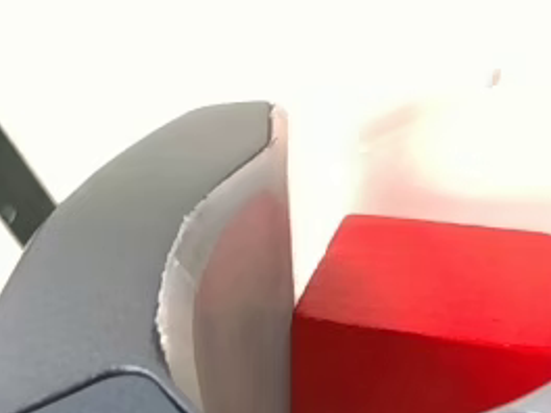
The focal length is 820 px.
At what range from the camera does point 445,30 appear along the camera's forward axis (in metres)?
0.178

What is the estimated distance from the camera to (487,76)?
0.593ft

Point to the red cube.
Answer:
[428,311]

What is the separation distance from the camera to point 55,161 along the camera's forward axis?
217 millimetres

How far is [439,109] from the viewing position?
18.7cm

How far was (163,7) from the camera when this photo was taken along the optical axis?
19.2 centimetres

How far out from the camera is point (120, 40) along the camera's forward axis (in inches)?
7.79

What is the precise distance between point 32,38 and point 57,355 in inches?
5.65

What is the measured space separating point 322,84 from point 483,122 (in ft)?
0.125

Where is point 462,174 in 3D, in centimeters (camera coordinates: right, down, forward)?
(4.4, -0.8, 19.2)

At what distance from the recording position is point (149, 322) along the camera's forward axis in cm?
7.9

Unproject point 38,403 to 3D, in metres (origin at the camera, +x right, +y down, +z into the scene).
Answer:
(-0.021, 0.018, 0.073)

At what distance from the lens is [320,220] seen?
0.677 ft

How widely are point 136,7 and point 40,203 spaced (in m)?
0.064
